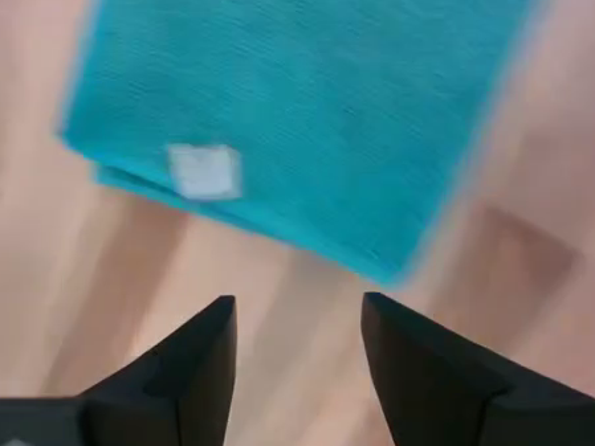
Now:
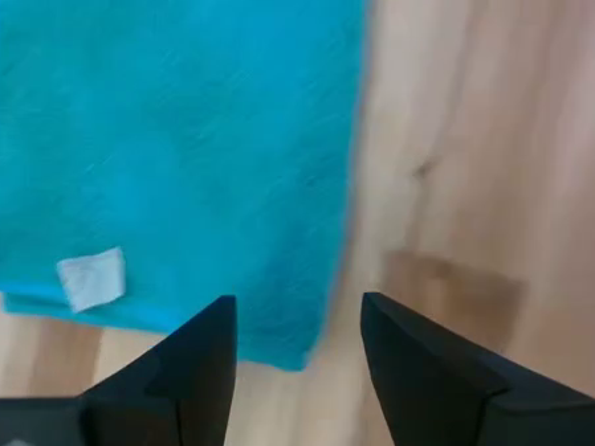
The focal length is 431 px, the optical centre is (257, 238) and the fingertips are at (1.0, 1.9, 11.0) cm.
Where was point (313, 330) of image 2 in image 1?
[409, 250]
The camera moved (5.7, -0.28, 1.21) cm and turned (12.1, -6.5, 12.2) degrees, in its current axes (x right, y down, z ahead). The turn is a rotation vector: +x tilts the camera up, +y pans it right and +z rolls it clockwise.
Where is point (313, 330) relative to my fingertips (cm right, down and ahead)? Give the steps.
Match in image 1: (409, 250)
Lens distortion: small
Without the rotation = (409, 250) rotated by (-12.1, 6.5, -12.2) degrees = (479, 305)
Disparity in x = 479 - 313 = 166 px
Pixels from centre = 479 - 257 = 222 px
Depth = (focal length × move right - pixels from centre × move ahead) / disparity = (431 × 5.7 - 222 × 1.21) / 166 = (2456.7 - 268.62) / 166 = 2188.08 / 166 = 13.2 cm
Right of the camera = (x - centre x) × depth / focal length = (313 - 257) × 13.2 / 431 = 1.7 cm
Down from the camera = (y - centre y) × depth / focal length = (330 - 238) × 13.2 / 431 = 2.8 cm
Offset = (right, down, depth) - fingertips = (1.7, 2.8, 13.2) - (1.0, 1.9, 11.0) = (0.7, 0.9, 2.2) cm
Would closing now pinch that exact spot? no
